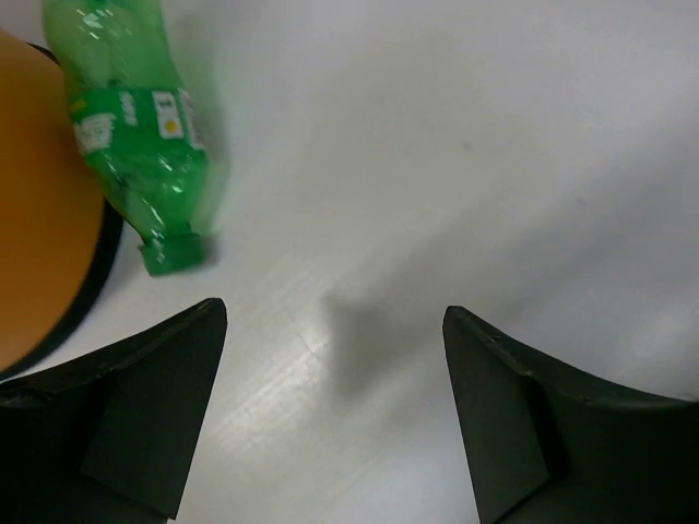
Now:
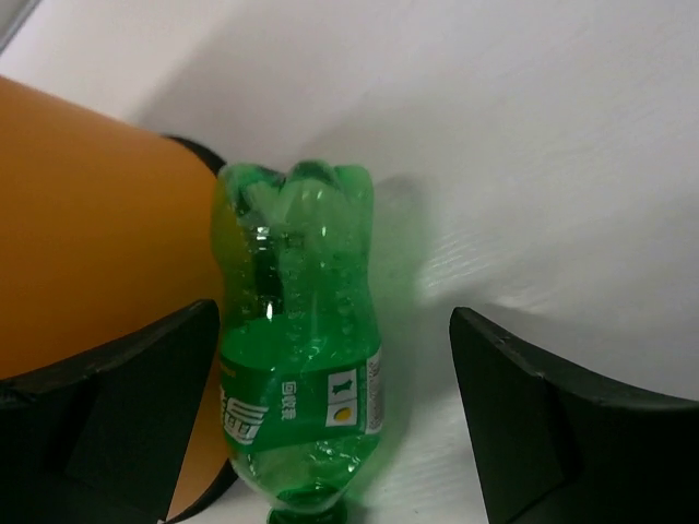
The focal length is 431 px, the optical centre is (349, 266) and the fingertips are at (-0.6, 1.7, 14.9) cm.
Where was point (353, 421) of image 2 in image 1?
[180, 134]
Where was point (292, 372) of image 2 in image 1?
[126, 86]
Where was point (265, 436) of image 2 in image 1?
[119, 140]
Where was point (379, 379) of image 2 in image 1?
[195, 113]
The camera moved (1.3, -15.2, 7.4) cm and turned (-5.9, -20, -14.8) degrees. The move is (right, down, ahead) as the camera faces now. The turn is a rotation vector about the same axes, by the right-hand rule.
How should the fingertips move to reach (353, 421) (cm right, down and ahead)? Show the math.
Match in image 1: (180, 134)
Lens distortion: small
With the camera's turn undone = (180, 134) rotated by (5.9, 20, 14.8) degrees = (377, 73)
Parallax in y = 73 - 421 = -348 px
Pixels from centre = 73 - 266 = -193 px
Depth = (focal length * move down - pixels from centre * move ahead) / parallax = (431 * (-15.2) - (-193) * 7.4) / (-348) = (-6551.2 - (-1428.2)) / (-348) = -5123 / (-348) = 14.7 cm
Right of the camera = (x - centre x) * depth / focal length = (353 - 349) * 14.7 / 431 = 0.1 cm
Down from the camera = (y - centre y) * depth / focal length = (421 - 266) * 14.7 / 431 = 5.3 cm
Offset = (right, down, depth) - fingertips = (0.1, 5.3, 14.7) - (-0.6, 1.7, 14.9) = (0.7, 3.6, -0.2) cm
Would the fingertips close on that exact spot? no
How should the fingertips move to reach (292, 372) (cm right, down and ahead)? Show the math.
Match in image 1: (126, 86)
Lens distortion: small
With the camera's turn undone = (126, 86) rotated by (5.9, 20, 14.8) degrees = (340, 20)
Parallax in y = 20 - 372 = -352 px
Pixels from centre = 20 - 266 = -246 px
Depth = (focal length * move down - pixels from centre * move ahead) / parallax = (431 * (-15.2) - (-246) * 7.4) / (-352) = (-6551.2 - (-1820.4)) / (-352) = -4730.8 / (-352) = 13.4 cm
Right of the camera = (x - centre x) * depth / focal length = (292 - 349) * 13.4 / 431 = -1.8 cm
Down from the camera = (y - centre y) * depth / focal length = (372 - 266) * 13.4 / 431 = 3.3 cm
Offset = (right, down, depth) - fingertips = (-1.8, 3.3, 13.4) - (-0.6, 1.7, 14.9) = (-1.2, 1.6, -1.5) cm
Would the fingertips close on that exact spot? yes
